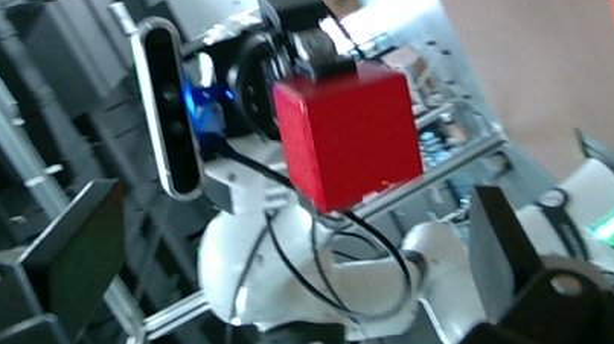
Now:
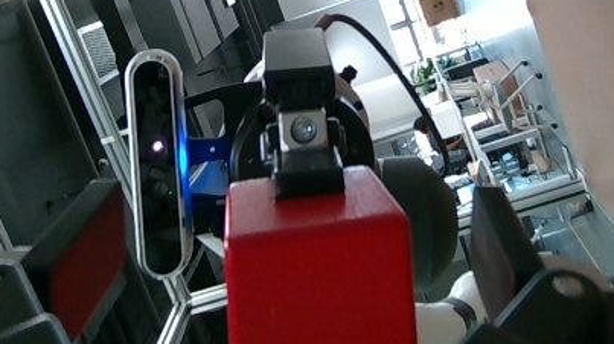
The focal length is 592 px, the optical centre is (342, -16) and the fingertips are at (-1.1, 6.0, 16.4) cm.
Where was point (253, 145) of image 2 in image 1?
[252, 78]
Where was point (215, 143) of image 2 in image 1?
[209, 90]
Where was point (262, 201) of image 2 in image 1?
[301, 86]
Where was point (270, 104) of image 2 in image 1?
[280, 32]
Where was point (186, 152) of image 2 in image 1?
[192, 98]
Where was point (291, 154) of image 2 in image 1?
[311, 57]
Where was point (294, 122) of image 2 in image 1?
[307, 37]
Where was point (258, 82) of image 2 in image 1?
[237, 36]
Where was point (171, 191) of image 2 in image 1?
[185, 127]
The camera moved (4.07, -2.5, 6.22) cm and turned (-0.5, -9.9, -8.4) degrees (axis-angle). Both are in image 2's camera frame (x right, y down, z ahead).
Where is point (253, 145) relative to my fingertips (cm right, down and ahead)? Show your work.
In image 1: (252, 78)
Lens distortion: small
Without the rotation = (252, 78) rotated by (0.5, 9.9, 8.4) degrees = (342, 65)
Disparity in x = 342 - 253 = 89 px
Pixels from centre = 342 - 342 = 0 px
Depth = (focal length * move right - pixels from centre * move ahead) / disparity = (592 * 4.07 - 0 * 6.22) / 89 = (2409.44 - 0) / 89 = 2409.44 / 89 = 27.1 cm
Right of the camera = (x - centre x) * depth / focal length = (253 - 342) * 27.1 / 592 = -4.1 cm
Down from the camera = (y - centre y) * depth / focal length = (145 - (-16)) * 27.1 / 592 = 7.4 cm
Offset = (right, down, depth) - fingertips = (-4.1, 7.4, 27.1) - (-1.1, 6.0, 16.4) = (-3.0, 1.4, 10.7) cm
Would closing now pinch that exact spot? no
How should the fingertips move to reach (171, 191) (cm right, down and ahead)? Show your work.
In image 1: (185, 127)
Lens distortion: small
Without the rotation = (185, 127) rotated by (0.5, 9.9, 8.4) degrees = (273, 101)
Disparity in x = 273 - 171 = 102 px
Pixels from centre = 273 - 342 = -69 px
Depth = (focal length * move right - pixels from centre * move ahead) / disparity = (592 * 4.07 - (-69) * 6.22) / 102 = (2409.44 - (-429.18)) / 102 = 2838.62 / 102 = 27.8 cm
Right of the camera = (x - centre x) * depth / focal length = (171 - 342) * 27.8 / 592 = -8.0 cm
Down from the camera = (y - centre y) * depth / focal length = (191 - (-16)) * 27.8 / 592 = 9.7 cm
Offset = (right, down, depth) - fingertips = (-8.0, 9.7, 27.8) - (-1.1, 6.0, 16.4) = (-6.9, 3.7, 11.4) cm
Would closing now pinch that exact spot? no
